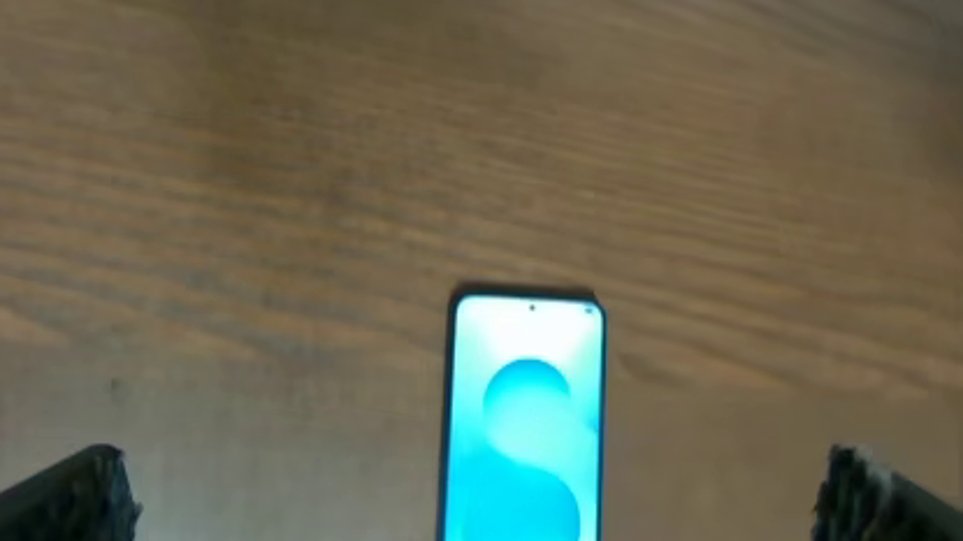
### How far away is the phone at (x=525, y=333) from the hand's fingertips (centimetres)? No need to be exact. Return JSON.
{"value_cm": 25}

